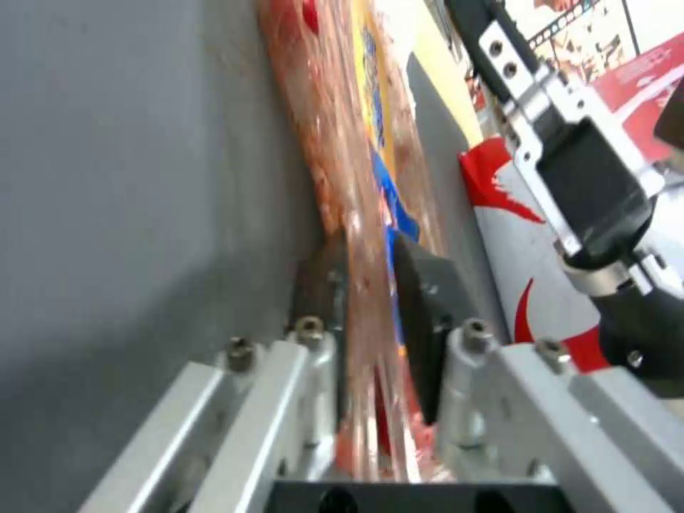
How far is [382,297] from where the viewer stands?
0.123 metres

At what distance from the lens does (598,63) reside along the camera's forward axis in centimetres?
124.9

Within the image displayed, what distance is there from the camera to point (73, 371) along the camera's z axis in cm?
7.8

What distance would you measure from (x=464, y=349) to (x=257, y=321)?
72mm

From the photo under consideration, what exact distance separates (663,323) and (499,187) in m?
0.275

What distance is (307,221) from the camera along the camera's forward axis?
0.532ft

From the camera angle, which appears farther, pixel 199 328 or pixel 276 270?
pixel 276 270

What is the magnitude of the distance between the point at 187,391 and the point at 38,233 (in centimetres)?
4.8

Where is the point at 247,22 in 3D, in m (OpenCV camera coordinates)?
(-0.046, -0.086, 0.168)

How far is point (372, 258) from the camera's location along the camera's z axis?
0.410 ft

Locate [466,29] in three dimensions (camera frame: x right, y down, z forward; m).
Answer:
(0.058, -0.080, 0.160)

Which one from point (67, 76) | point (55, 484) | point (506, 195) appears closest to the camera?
point (55, 484)

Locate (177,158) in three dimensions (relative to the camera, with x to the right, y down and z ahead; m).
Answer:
(-0.055, -0.025, 0.116)

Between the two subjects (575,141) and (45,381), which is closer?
(45,381)

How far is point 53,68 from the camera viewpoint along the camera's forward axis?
0.093 m

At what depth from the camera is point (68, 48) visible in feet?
0.319

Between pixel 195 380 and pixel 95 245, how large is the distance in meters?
0.043

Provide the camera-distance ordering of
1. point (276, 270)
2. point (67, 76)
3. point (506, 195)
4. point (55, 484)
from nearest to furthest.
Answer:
point (55, 484) < point (67, 76) < point (276, 270) < point (506, 195)

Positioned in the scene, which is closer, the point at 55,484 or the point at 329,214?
the point at 55,484

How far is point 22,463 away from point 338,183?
0.344ft

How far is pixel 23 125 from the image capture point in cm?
8.4

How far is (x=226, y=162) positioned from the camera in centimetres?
13.3

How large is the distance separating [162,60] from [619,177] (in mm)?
177
